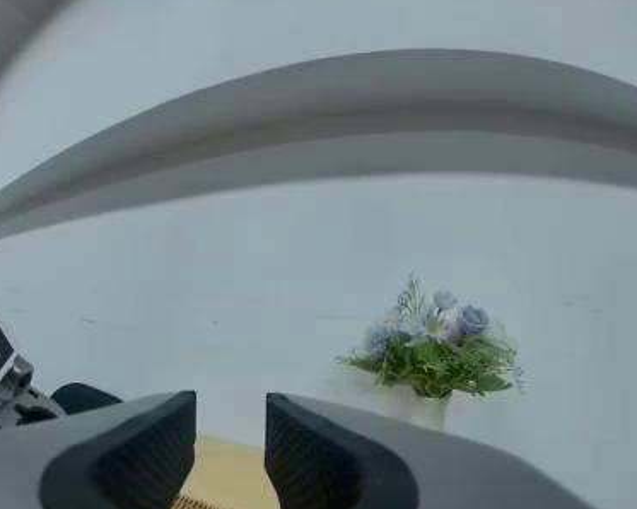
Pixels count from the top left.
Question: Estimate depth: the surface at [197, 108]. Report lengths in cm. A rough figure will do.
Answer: Maybe 47 centimeters.

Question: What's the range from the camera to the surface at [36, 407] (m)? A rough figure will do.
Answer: Approximately 0.12 meters.

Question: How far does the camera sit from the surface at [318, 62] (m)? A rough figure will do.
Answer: That's 0.41 meters.

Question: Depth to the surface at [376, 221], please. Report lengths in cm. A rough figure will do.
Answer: Close to 52 centimeters.

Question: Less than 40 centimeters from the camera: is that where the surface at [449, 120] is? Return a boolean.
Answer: false

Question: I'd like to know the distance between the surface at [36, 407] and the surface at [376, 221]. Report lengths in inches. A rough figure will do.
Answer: Around 23 inches.

